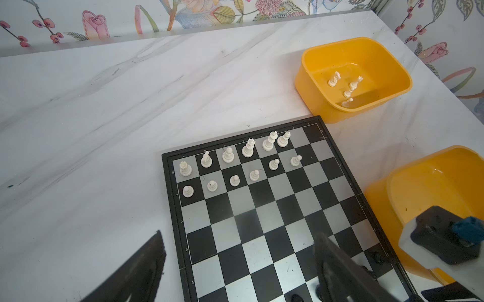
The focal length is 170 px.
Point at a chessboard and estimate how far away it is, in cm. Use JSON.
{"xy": [246, 229], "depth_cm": 25.3}
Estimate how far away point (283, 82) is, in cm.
41.1
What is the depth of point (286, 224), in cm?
26.4
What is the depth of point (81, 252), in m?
0.23
